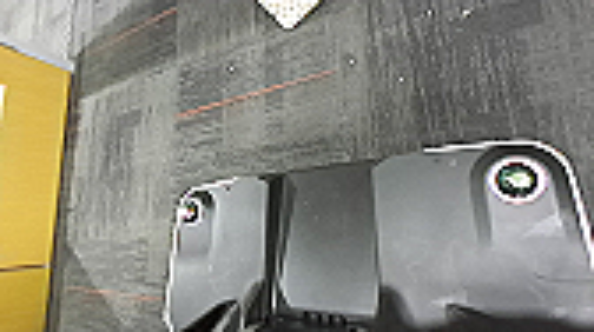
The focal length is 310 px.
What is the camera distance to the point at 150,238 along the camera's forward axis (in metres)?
1.09

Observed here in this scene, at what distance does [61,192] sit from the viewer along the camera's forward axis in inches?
56.42

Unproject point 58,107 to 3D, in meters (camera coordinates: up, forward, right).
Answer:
(0.293, 1.470, -1.103)

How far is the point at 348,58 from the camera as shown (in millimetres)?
812

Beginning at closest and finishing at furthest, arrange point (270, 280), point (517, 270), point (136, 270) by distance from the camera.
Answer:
1. point (517, 270)
2. point (270, 280)
3. point (136, 270)

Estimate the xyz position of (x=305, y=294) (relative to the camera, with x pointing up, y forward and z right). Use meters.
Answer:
(-0.208, 0.509, 0.029)

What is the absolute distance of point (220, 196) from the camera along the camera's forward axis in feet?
2.00

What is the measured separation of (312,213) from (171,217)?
68.3 centimetres

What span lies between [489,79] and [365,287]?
511mm

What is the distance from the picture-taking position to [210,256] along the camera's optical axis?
587 millimetres

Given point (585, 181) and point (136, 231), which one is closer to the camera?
point (585, 181)

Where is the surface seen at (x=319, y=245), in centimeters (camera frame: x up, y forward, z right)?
(-12.8, 51.4, 5.2)

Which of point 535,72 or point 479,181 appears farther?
point 535,72

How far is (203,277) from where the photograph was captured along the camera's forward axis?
0.58 m

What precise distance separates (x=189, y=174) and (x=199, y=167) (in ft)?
0.17

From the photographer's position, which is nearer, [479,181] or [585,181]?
[479,181]

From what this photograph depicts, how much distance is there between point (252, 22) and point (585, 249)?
0.97 m

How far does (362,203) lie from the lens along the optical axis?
49.1cm

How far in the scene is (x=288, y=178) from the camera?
57.9 centimetres

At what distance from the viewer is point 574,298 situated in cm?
31.9

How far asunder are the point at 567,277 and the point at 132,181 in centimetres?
124.1

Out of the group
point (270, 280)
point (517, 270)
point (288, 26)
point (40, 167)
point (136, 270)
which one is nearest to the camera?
point (517, 270)

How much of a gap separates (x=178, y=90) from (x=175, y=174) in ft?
1.03
